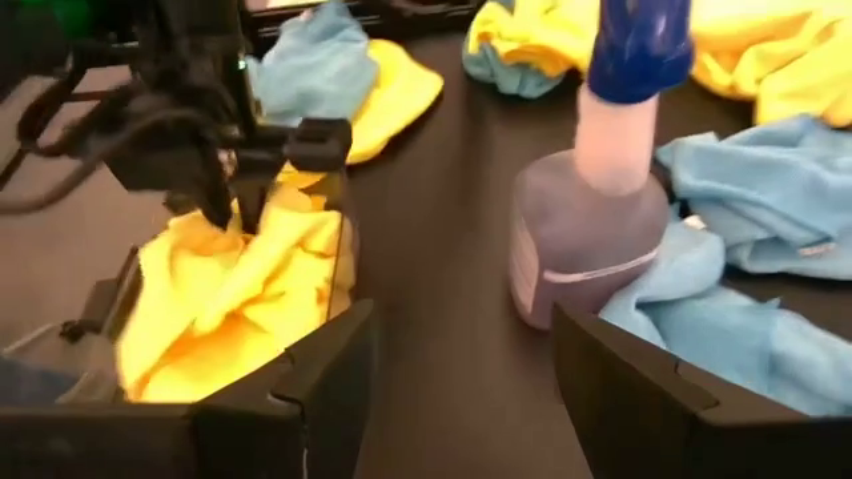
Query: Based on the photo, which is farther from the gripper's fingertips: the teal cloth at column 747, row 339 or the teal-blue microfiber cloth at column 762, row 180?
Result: The teal-blue microfiber cloth.
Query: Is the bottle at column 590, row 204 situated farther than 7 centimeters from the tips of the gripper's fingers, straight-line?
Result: Yes.
